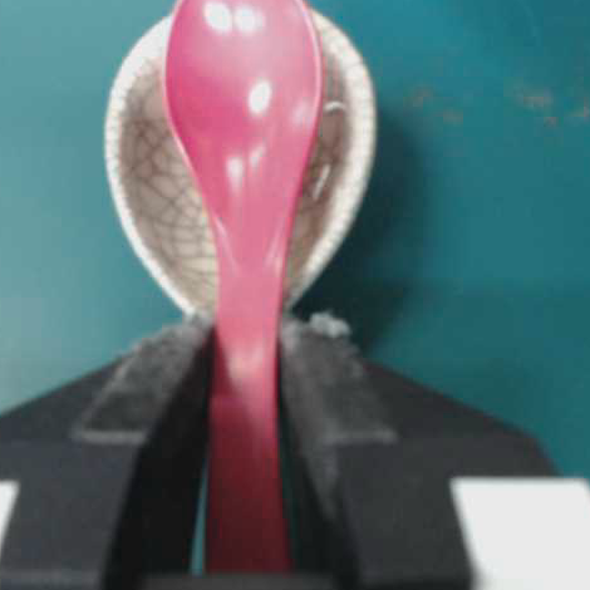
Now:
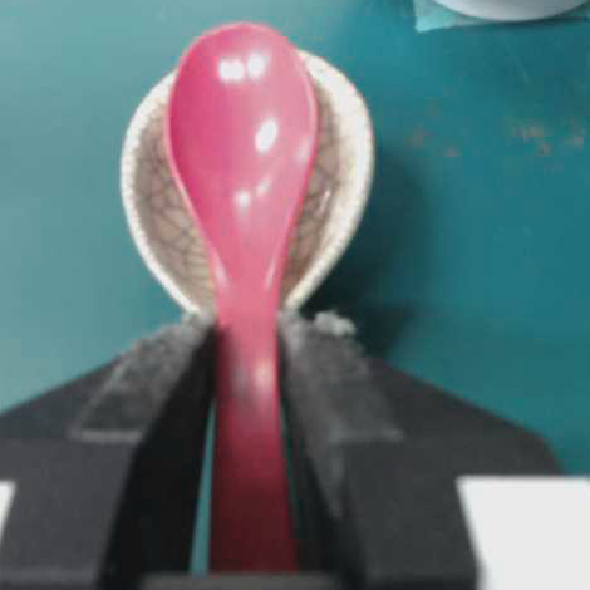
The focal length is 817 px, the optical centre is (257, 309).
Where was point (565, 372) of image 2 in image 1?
[555, 368]
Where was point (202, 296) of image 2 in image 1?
[191, 279]
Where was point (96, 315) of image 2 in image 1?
[76, 284]
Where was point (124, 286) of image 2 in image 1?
[106, 253]
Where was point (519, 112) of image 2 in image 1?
[526, 74]
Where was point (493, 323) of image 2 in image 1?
[487, 312]
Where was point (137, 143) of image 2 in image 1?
[122, 106]
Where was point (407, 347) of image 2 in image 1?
[398, 334]
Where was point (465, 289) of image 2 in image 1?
[460, 273]
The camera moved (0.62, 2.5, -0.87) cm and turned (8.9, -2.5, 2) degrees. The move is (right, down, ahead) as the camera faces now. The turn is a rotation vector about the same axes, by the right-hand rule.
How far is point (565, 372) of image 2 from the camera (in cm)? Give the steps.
Same point in image 1: (555, 368)
Lens distortion: small
Without the rotation = (555, 368) rotated by (-8.9, 2.5, -2) degrees = (608, 489)
Parallax in y = 489 - 372 = 117 px
Pixels from centre = 489 - 309 = 180 px
Depth = (focal length · move down - pixels from centre · move ahead) / parallax = (817 · 2.5 - 180 · (-0.87)) / 117 = (2042.5 - (-156.6)) / 117 = 2199.1 / 117 = 18.8 cm
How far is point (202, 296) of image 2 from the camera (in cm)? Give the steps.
Same point in image 1: (191, 279)
Lens distortion: small
Without the rotation = (191, 279) rotated by (-8.9, 2.5, -2) degrees = (228, 408)
Parallax in y = 408 - 296 = 112 px
Pixels from centre = 408 - 309 = 99 px
Depth = (focal length · move down - pixels from centre · move ahead) / parallax = (817 · 2.5 - 99 · (-0.87)) / 112 = (2042.5 - (-86.13)) / 112 = 2128.63 / 112 = 19.0 cm
